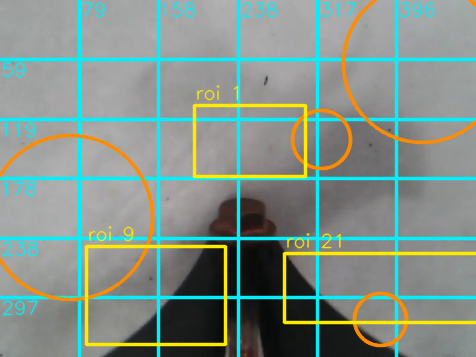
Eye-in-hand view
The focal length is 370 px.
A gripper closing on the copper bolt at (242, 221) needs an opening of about 18 millimetres.
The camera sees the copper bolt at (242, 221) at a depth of 112 millimetres.
